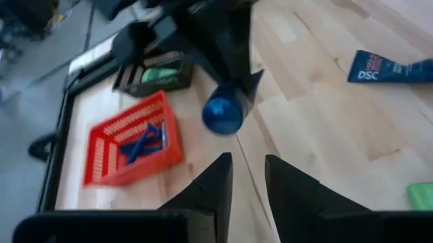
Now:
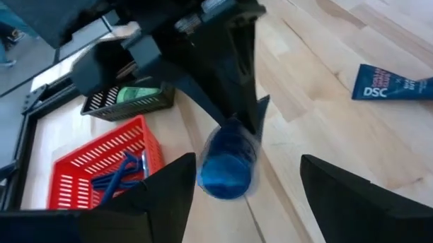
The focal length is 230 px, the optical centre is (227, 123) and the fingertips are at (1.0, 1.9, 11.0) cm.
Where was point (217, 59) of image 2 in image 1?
[218, 35]
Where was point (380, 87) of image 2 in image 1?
[373, 70]
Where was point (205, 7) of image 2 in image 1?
out of view
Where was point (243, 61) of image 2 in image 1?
[237, 37]
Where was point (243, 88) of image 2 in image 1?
[238, 59]
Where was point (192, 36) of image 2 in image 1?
[200, 16]
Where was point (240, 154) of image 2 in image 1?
[233, 101]
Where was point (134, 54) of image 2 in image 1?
[157, 30]
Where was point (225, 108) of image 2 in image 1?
[224, 74]
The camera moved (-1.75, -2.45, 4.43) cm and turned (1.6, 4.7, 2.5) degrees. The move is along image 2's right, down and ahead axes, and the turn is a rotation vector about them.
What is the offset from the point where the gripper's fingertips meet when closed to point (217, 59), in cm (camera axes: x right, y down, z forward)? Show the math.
Same point in image 1: (218, 35)
Lens distortion: small
With the camera's turn undone = (218, 35) rotated by (-1.6, -4.7, -2.5) degrees = (196, 43)
Shift in x = 196 - 217 = -21 px
Pixels from centre = 196 - 227 = -31 px
Depth = (focal length * move right - pixels from centre * move ahead) / shift = (230 * (-1.75) - (-31) * 4.43) / (-21) = (-402.5 - (-137.33)) / (-21) = -265.17 / (-21) = 12.6 cm
Right of the camera = (x - centre x) * depth / focal length = (217 - 227) * 12.6 / 230 = -0.5 cm
Down from the camera = (y - centre y) * depth / focal length = (59 - 123) * 12.6 / 230 = -3.5 cm
Offset = (right, down, depth) - fingertips = (-0.5, -3.5, 12.6) - (1.0, 1.9, 11.0) = (-1.5, -5.4, 1.6) cm
Would closing now pinch that exact spot? no
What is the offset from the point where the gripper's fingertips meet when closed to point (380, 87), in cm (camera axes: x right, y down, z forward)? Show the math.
Same point in image 1: (373, 70)
Lens distortion: small
With the camera's turn undone = (373, 70) rotated by (-1.6, -4.7, -2.5) degrees = (345, 73)
Shift in x = 345 - 380 = -35 px
Pixels from centre = 345 - 227 = 118 px
Depth = (focal length * move right - pixels from centre * move ahead) / shift = (230 * (-1.75) - 118 * 4.43) / (-35) = (-402.5 - 522.74) / (-35) = -925.24 / (-35) = 26.4 cm
Right of the camera: about 17.8 cm
Down from the camera: about -4.2 cm
Offset = (right, down, depth) - fingertips = (17.8, -4.2, 26.4) - (1.0, 1.9, 11.0) = (16.8, -6.1, 15.4) cm
Would closing now pinch that exact spot? no
